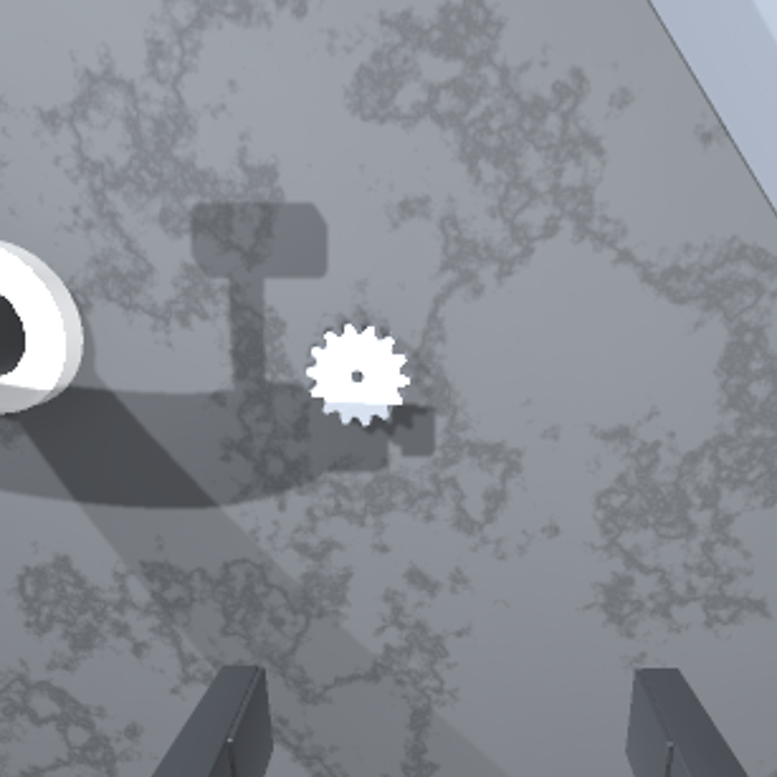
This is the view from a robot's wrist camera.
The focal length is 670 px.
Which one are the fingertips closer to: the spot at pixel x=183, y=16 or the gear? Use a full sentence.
Looking at the spot at pixel x=183, y=16 and the gear, the one closer to the robot's fingers is the gear.
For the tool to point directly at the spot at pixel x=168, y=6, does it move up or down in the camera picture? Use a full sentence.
In image space, the end effector points at the spot at pixel x=168, y=6 after moving up.
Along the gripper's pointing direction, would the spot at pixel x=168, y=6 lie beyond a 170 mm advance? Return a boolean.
True
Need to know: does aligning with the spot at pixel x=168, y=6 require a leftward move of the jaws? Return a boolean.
True
